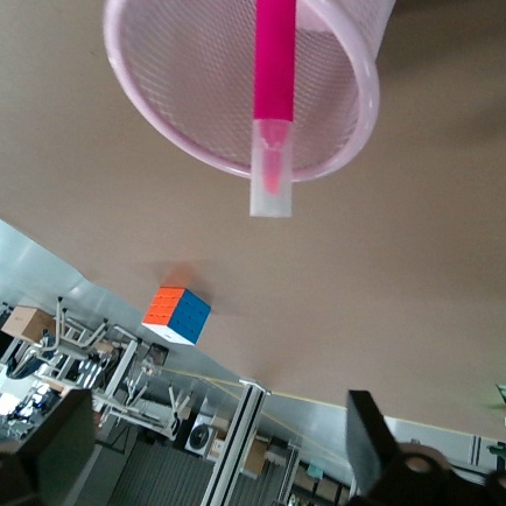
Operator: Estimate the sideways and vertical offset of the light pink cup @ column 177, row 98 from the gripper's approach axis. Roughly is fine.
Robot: left by 2 cm, then up by 11 cm
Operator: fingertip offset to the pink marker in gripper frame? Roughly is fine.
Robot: right by 2 cm, then up by 12 cm, then back by 0 cm
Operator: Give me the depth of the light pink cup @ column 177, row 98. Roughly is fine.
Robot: around 18 cm
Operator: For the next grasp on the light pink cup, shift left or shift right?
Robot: left
